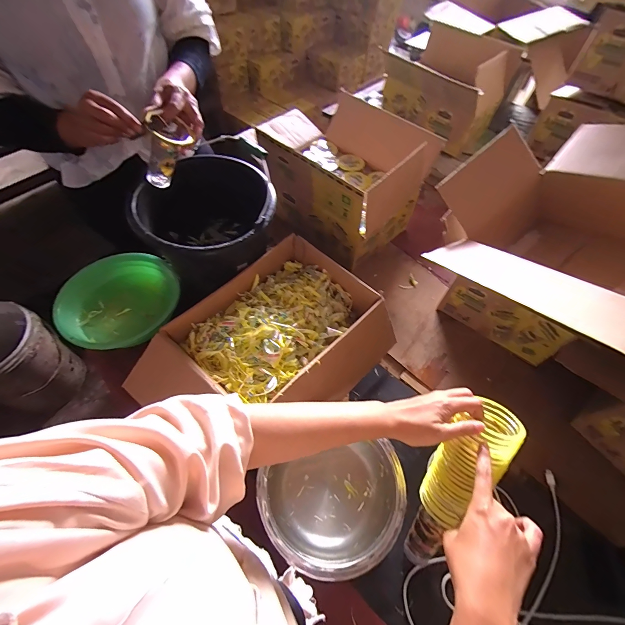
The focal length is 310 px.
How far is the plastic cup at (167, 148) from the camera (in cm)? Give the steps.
Edge pixels: (160, 108), (163, 189)
True size ≈ 14.8 cm
Size in the image = √((163 − 160)² + (189 − 108)²) = 81 px
Distance from the camera = focal length × true size ÷ size in the image = 310 × 14.8 ÷ 81 = 56.6 cm
